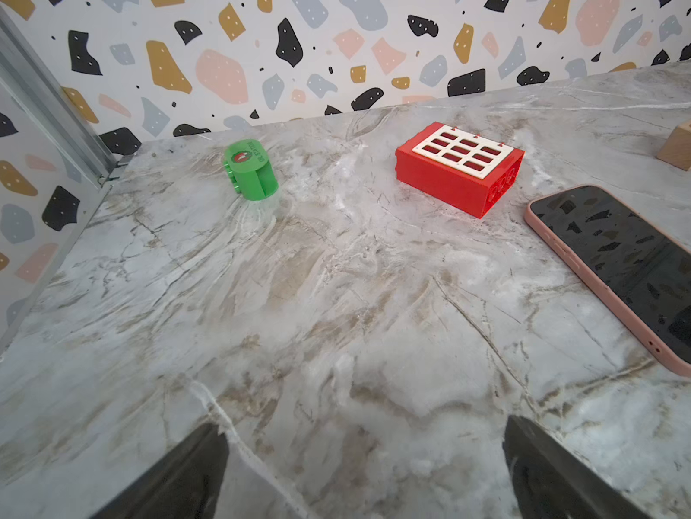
What distance is the surface at (616, 56) from the camera at? Reply in plain English.
Answer:
Its depth is about 0.413 m.
Check whether the distance from the camera to the surface at (143, 85) is below 0.17 m.
Answer:
no
How much distance lies between the surface at (616, 56) and the surface at (625, 364), point to point? Reply in plain English.
Answer:
Approximately 0.485 m.
what depth is the surface at (179, 401) at
Reply in plain English.
Answer:
I'd estimate 0.183 m.
